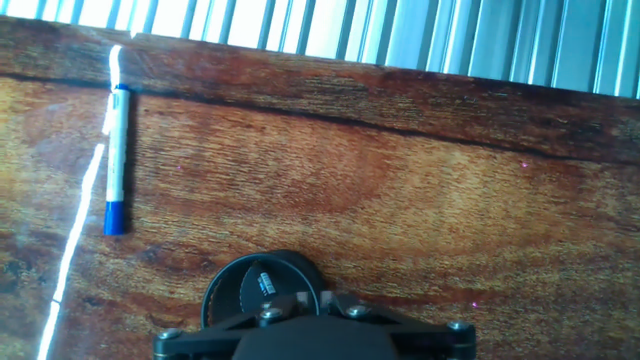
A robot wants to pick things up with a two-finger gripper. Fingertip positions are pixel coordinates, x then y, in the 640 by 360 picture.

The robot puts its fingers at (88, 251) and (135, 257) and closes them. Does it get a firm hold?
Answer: No

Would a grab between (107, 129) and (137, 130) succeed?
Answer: Yes

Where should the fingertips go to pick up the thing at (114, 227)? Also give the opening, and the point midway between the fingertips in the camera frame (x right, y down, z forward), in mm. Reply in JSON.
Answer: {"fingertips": [[103, 159], [138, 159]], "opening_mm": 35, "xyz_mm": [-199, -16, 446]}

